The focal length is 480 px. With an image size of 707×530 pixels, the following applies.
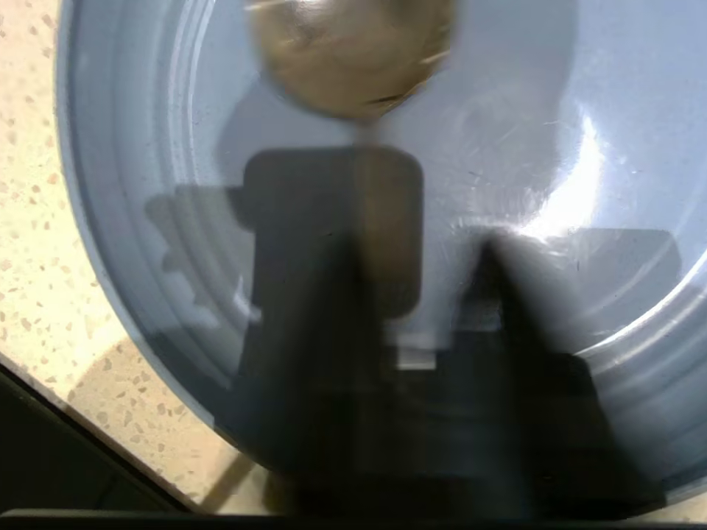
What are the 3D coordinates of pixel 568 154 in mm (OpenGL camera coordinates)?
(56, 29, -122)

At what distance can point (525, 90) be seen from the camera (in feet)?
0.400

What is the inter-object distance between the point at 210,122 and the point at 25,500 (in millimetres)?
132

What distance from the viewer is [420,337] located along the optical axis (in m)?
0.098

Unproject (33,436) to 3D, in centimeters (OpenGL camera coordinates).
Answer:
(-10.2, -5.5, -15.6)

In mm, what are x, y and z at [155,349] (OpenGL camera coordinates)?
(-40, -17, -99)

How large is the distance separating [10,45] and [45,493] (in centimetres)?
14.1

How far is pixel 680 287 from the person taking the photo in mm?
117

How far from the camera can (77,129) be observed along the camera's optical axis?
123 millimetres

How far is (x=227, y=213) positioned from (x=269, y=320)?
4.3cm

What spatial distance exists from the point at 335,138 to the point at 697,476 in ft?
0.383

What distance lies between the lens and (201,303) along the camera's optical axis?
11.9cm

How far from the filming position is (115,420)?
6.22 inches

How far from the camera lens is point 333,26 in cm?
12.5

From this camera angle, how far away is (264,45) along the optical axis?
0.427 ft

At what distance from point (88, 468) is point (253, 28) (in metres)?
0.142

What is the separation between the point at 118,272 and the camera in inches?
4.58

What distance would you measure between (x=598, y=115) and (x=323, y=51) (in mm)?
73

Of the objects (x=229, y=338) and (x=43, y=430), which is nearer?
(x=229, y=338)
